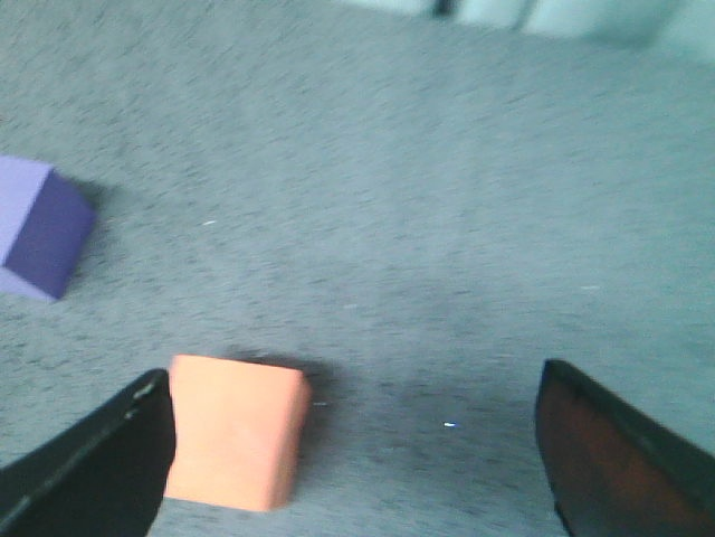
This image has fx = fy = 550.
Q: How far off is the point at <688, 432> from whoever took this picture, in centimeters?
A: 30.8 cm
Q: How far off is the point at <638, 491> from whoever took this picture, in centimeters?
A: 7.8 cm
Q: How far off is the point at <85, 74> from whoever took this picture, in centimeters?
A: 39.9 cm
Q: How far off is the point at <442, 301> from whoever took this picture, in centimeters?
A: 33.6 cm
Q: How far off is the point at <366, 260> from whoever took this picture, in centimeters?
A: 34.6 cm
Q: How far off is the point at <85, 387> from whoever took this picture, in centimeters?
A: 31.4 cm
